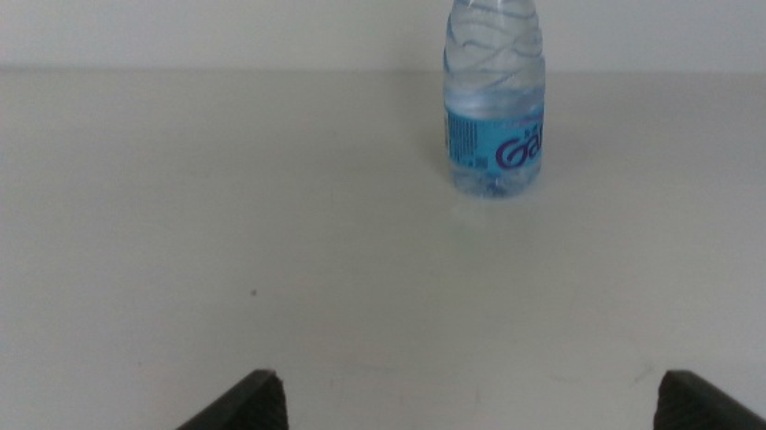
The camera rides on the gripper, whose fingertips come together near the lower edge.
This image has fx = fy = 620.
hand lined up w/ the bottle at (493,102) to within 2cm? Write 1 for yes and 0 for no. 0
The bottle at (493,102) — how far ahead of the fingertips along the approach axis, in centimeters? 29.8
